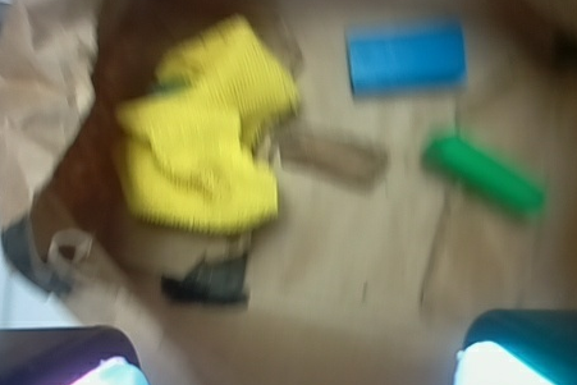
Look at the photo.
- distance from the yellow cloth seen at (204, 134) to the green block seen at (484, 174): 13.5 centimetres
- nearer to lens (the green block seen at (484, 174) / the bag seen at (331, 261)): the green block
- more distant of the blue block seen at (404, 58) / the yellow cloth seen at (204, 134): the blue block
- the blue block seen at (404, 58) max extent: 6.2 centimetres
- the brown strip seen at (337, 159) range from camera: 22.7 centimetres
